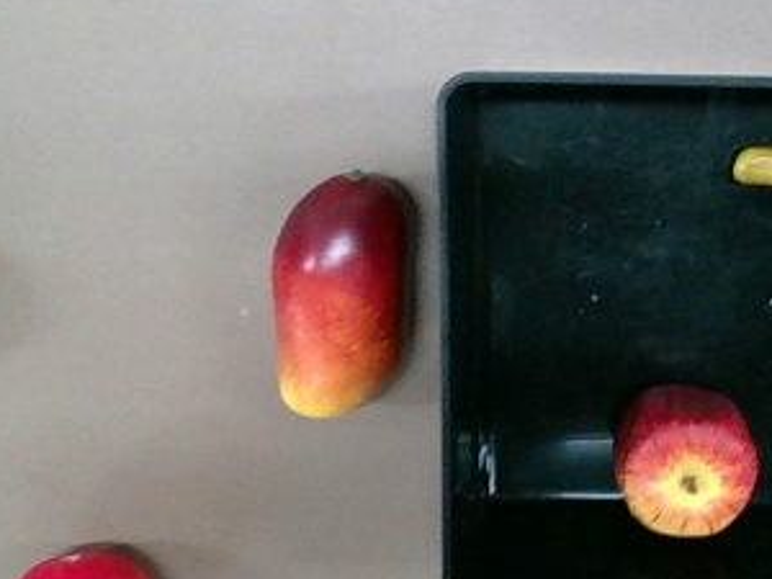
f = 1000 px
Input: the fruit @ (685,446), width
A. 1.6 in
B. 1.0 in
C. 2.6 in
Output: C
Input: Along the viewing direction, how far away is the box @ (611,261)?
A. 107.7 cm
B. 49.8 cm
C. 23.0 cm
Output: B
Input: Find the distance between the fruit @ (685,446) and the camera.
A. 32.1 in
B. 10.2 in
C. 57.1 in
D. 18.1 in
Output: D
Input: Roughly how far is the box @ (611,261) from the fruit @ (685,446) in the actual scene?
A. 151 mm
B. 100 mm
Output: B
